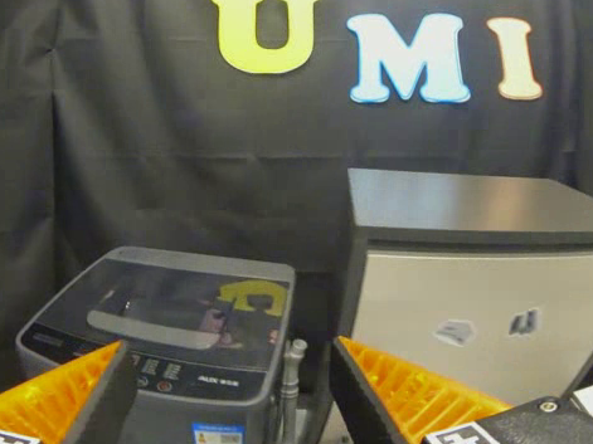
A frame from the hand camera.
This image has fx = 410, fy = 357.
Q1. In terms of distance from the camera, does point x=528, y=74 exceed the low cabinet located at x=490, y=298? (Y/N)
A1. Y.

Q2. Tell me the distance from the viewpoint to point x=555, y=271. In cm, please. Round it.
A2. ~37 cm.

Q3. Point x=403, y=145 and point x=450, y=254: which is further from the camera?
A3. Point x=403, y=145.

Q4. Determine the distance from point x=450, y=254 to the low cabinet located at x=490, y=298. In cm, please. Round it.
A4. ~8 cm.

